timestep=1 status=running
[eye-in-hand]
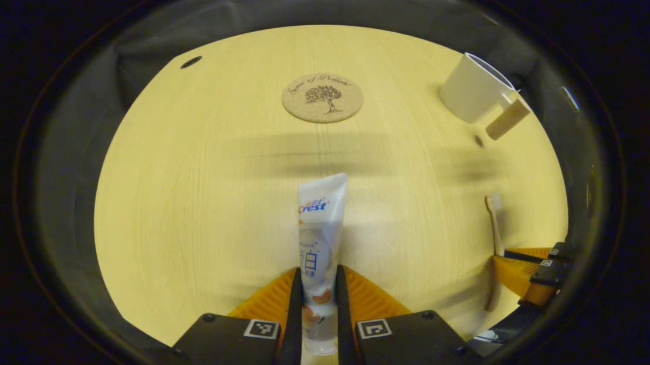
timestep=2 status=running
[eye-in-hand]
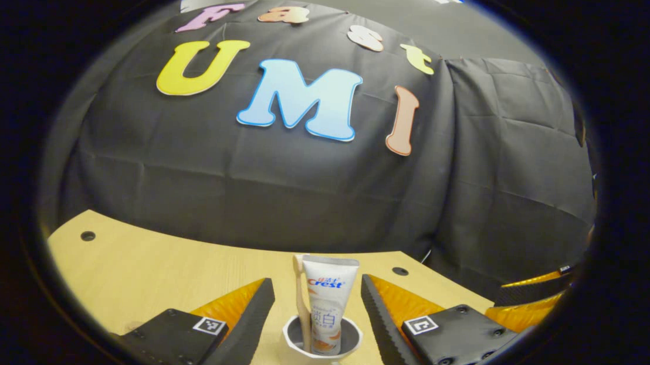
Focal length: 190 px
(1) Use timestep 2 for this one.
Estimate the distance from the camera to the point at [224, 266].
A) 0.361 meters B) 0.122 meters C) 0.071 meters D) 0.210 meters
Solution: A
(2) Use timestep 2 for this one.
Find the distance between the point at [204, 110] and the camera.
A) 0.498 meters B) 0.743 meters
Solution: A
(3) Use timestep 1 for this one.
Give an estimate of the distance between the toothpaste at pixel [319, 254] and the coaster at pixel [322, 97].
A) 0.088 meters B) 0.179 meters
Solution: B
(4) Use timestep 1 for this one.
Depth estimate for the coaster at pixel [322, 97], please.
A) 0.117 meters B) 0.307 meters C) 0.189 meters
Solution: C
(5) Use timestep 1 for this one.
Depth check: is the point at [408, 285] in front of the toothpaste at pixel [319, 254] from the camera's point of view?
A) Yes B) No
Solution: B
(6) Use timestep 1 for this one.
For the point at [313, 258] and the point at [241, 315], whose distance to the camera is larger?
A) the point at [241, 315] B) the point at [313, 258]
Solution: B
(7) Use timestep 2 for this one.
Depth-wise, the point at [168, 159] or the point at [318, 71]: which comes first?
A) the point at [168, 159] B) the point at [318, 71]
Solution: A
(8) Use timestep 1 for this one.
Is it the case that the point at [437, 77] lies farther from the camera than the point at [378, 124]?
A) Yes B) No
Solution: A
